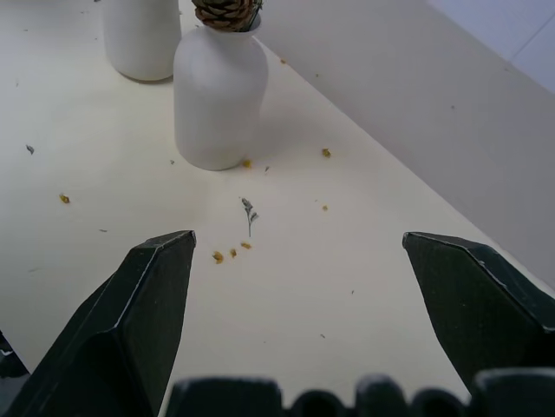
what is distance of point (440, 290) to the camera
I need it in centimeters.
8.5
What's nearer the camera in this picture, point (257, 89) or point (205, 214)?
point (257, 89)
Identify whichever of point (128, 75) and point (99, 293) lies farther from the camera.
point (128, 75)
